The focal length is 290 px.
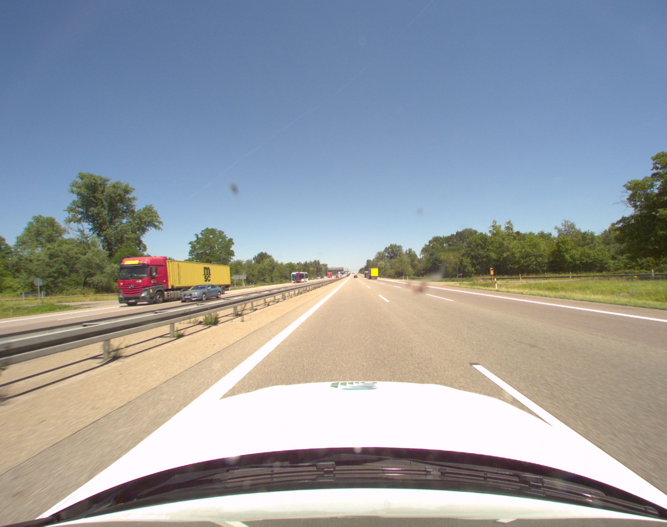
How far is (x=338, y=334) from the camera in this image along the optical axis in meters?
7.42

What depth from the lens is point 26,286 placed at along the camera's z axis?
5252cm

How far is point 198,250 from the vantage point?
8113 centimetres

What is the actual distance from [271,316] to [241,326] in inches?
87.1

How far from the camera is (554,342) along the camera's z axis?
5.97m

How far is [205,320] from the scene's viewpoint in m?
10.2

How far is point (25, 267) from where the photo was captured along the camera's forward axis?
52396 mm

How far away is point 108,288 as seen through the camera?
60930 millimetres

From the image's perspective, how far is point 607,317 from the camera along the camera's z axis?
904 cm

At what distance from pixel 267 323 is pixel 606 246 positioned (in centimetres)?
6643

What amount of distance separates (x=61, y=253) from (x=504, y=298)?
7309 centimetres

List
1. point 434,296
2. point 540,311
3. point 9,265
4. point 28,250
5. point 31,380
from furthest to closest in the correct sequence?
point 28,250 > point 9,265 > point 434,296 > point 540,311 > point 31,380

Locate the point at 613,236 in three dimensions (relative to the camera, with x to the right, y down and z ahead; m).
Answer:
(28.36, -2.66, 27.42)

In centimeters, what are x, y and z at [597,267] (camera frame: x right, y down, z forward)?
(4974, 85, 5103)

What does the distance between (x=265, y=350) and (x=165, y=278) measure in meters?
23.1

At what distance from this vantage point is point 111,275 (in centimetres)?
5895

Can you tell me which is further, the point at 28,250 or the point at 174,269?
the point at 28,250

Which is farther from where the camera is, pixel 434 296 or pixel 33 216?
pixel 33 216

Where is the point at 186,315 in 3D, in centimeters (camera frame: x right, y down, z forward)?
(-389, 138, 786)

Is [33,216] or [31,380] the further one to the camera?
[33,216]

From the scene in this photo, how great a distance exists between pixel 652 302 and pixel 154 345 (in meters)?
18.8

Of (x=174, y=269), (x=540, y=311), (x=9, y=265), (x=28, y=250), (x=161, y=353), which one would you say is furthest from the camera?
(x=28, y=250)

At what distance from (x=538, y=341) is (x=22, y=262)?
89466 mm
